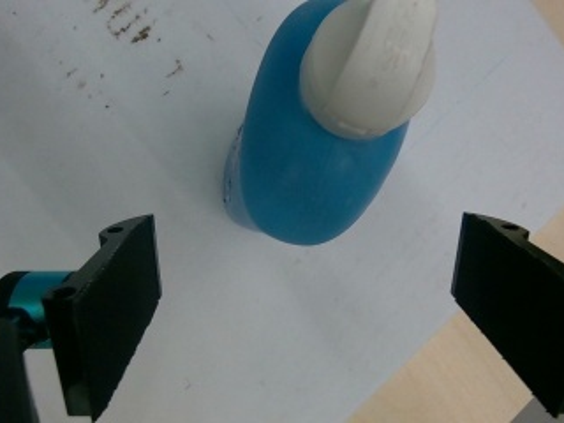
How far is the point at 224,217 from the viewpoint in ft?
0.901

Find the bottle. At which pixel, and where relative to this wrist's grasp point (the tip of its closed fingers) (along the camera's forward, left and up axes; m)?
(316, 166), offset (0.001, -0.006, 0.020)

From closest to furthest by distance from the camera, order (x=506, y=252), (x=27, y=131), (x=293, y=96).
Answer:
1. (x=506, y=252)
2. (x=293, y=96)
3. (x=27, y=131)

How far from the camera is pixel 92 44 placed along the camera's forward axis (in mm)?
258

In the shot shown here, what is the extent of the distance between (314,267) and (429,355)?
12.8 centimetres

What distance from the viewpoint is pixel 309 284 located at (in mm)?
287

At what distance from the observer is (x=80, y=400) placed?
64mm

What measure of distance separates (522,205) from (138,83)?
0.317 m

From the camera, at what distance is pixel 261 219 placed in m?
0.129

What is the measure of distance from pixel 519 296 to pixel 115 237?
3.45 inches

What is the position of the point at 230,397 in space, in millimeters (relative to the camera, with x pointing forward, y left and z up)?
(275, 38, -134)

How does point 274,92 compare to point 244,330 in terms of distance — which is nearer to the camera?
point 274,92

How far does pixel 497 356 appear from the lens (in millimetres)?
334

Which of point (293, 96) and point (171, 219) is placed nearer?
point (293, 96)

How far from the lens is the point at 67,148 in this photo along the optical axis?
0.254 metres

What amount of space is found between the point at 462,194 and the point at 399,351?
0.440 ft

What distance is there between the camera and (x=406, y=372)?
315 mm

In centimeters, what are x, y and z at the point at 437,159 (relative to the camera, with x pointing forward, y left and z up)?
(30.8, -12.3, 4.1)
